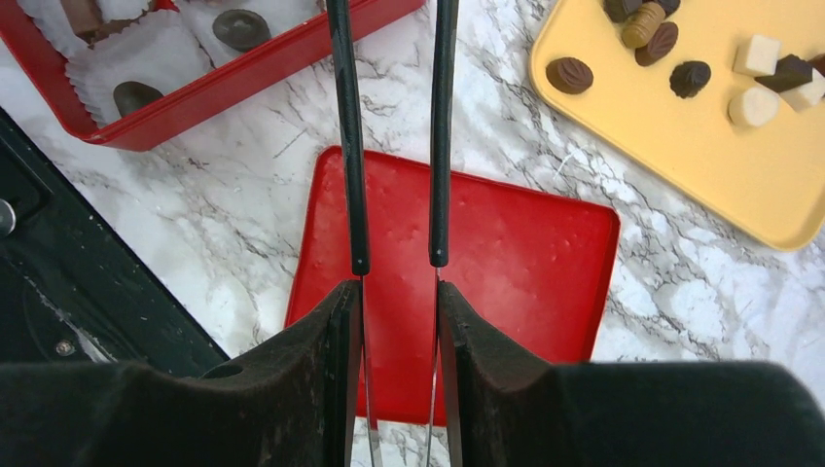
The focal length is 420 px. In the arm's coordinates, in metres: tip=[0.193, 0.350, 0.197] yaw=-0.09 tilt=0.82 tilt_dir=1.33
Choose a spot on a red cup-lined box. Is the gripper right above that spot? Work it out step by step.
Red cup-lined box: pixel (224, 82)
Going straight down, the gripper lands at: (373, 245)
Offset right in the image ≈ -0.091 m
Offset up in the image ≈ 0.105 m
Image right, in the arm's axes = (cos(yaw), sin(yaw)) = (cos(-0.09), sin(-0.09)) = (0.996, -0.090)
Image up, in the arm's axes = (-sin(yaw), cos(yaw)) = (0.090, 0.996)
Move = offset right · image right + offset up · image up = -0.091 · (0.996, -0.090) + 0.105 · (0.090, 0.996) = (-0.081, 0.113) m
New position = tip + move = (0.193, 0.350) + (-0.081, 0.113) = (0.112, 0.463) m
Distance to move = √((-0.081)² + 0.113²) = 0.139 m
Lined up (within 0.02 m)? 0.139 ≥ 0.02, so no
